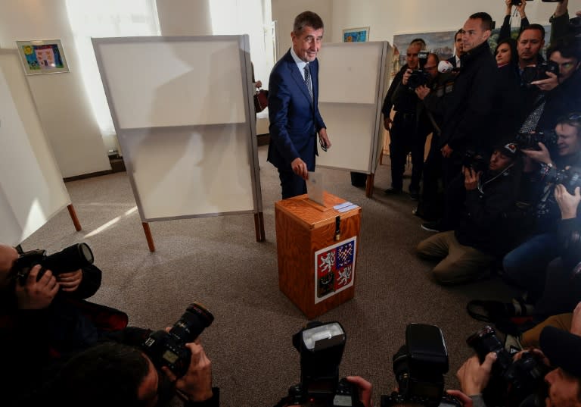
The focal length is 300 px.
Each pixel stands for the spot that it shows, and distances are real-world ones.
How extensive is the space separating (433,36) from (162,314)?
160 inches

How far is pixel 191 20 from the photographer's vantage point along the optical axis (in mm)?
3938

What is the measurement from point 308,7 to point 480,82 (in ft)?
11.7

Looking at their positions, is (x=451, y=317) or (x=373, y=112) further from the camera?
(x=373, y=112)

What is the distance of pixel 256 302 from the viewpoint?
1.87m

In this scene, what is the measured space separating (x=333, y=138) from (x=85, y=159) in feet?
10.8

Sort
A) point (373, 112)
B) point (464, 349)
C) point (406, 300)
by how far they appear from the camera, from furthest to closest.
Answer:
point (373, 112)
point (406, 300)
point (464, 349)

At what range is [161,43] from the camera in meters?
1.76

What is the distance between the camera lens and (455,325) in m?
1.68

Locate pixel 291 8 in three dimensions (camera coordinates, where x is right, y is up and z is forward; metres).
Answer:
(0.02, 2.95, 4.55)

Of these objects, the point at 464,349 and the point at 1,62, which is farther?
the point at 1,62

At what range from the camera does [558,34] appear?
2.31 meters

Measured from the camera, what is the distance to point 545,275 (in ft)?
5.31

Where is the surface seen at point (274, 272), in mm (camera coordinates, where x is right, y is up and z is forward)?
(-111, -494, 2152)

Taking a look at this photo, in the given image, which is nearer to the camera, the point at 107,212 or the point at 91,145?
the point at 107,212

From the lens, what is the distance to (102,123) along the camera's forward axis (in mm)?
4031

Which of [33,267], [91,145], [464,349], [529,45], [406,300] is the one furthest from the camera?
[91,145]

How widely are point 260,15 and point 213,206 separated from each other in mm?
3773

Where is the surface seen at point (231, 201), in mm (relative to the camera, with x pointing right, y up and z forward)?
(-448, 12, 2289)

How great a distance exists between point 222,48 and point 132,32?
292 centimetres

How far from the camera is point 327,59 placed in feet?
9.31

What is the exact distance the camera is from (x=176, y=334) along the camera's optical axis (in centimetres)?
86

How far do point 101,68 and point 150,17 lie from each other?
9.16ft
